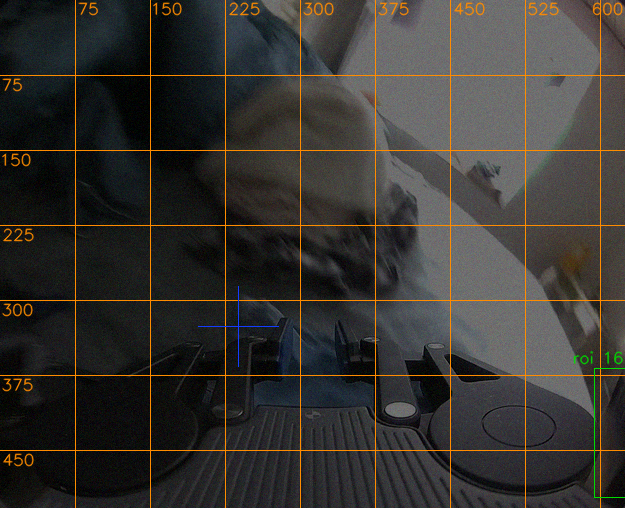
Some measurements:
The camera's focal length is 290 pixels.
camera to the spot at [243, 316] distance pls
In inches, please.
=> ~11.0 inches
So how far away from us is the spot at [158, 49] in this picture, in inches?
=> ~10.8 inches
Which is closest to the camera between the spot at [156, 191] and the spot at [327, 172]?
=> the spot at [156, 191]
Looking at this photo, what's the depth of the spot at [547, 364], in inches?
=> ~23.1 inches
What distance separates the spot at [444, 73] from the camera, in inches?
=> ~73.8 inches
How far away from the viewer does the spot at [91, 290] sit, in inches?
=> ~8.7 inches
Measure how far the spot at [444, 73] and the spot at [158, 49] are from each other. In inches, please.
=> ~94.5 inches
